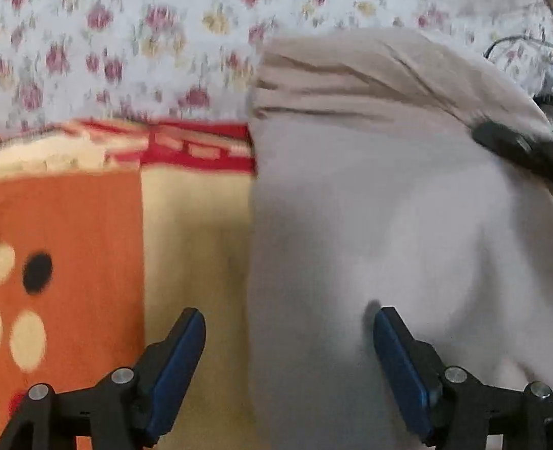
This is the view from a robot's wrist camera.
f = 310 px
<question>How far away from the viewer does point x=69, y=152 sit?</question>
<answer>~0.247 m.</answer>
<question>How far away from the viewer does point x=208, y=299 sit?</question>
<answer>~0.191 m.</answer>
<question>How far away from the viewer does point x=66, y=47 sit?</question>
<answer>~0.220 m.</answer>
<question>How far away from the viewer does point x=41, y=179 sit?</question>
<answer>~0.222 m.</answer>
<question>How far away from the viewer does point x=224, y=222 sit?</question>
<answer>~0.234 m.</answer>
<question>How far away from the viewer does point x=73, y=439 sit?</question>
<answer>~0.058 m.</answer>
